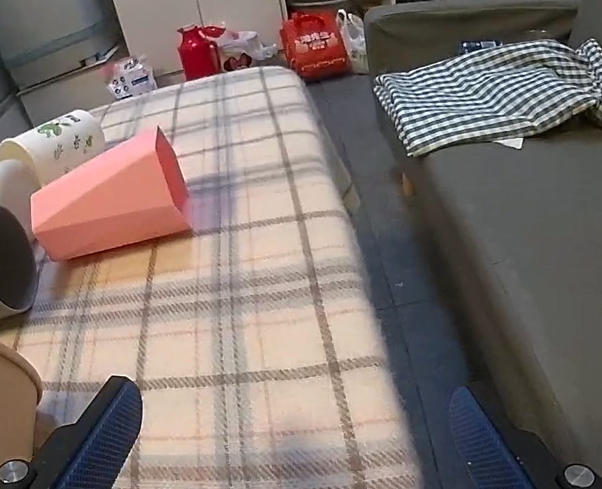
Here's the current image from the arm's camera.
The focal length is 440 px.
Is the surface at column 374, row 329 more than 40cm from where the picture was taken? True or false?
False
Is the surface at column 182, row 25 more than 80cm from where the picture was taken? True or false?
True
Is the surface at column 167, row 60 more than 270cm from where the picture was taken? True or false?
False
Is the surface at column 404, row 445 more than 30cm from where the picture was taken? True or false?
False
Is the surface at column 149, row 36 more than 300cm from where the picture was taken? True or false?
False
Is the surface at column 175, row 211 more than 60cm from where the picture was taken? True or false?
False
